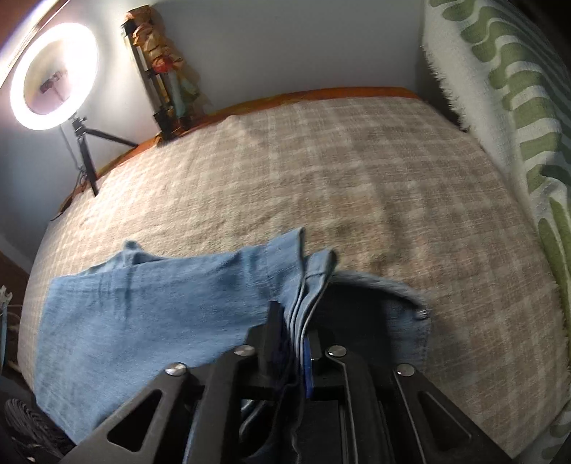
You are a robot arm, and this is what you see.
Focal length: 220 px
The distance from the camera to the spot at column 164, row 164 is 33.9 centimetres.
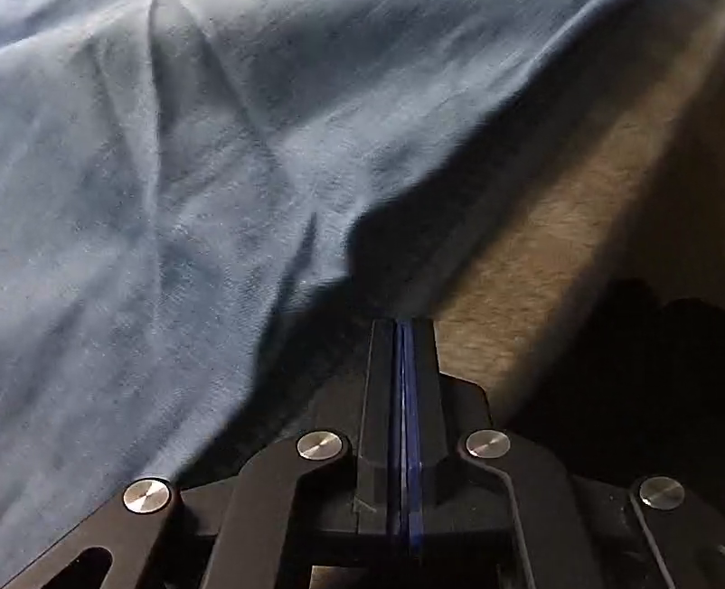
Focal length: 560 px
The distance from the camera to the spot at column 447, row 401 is 9.4 centimetres.
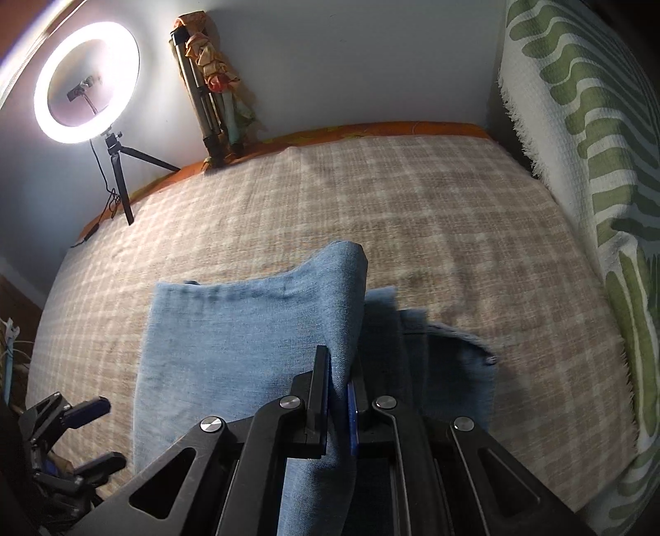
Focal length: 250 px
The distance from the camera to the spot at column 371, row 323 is 15.3 centimetres.
